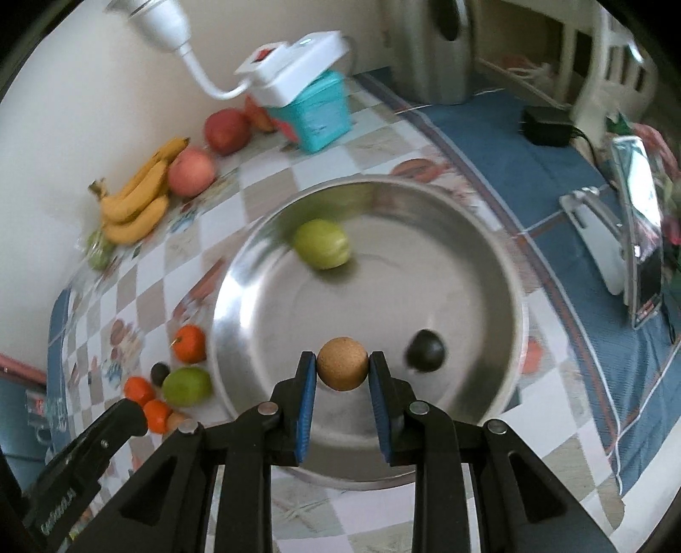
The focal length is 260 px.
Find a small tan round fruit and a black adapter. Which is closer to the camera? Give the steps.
Small tan round fruit: at (341, 360), depth ≈ 11.5 cm
Black adapter: at (535, 127), depth ≈ 19.6 cm
Compare the depths: 11.5 < 19.6
Closer: small tan round fruit
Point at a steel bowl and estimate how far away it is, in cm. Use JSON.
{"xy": [426, 266], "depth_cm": 20.1}
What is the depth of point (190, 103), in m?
0.30
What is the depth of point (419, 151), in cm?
24.6
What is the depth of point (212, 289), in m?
0.25
